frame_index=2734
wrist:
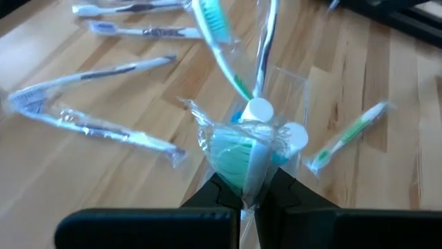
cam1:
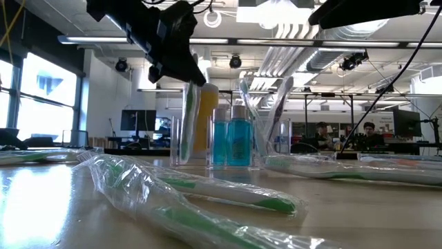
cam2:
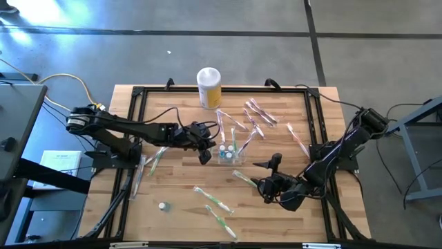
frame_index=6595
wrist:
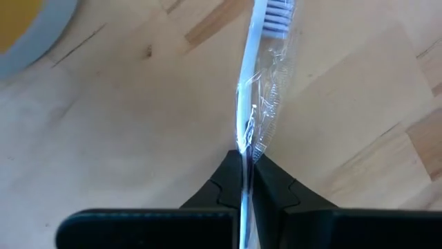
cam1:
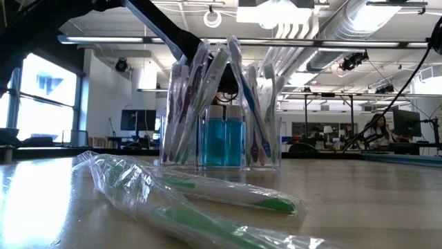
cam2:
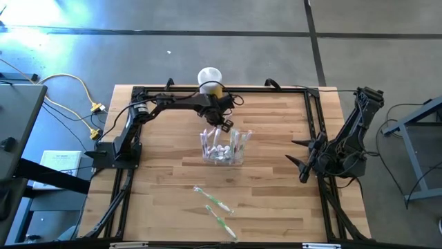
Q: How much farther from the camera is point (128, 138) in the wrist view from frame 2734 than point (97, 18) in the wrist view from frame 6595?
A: 16.4 cm
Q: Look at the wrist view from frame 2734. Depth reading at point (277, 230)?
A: 6.2 cm
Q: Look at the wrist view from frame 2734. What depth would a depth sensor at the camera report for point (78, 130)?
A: 23.8 cm
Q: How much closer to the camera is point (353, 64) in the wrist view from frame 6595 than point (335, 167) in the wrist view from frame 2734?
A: 18.9 cm
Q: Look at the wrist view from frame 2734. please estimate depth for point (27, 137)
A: 22.7 cm
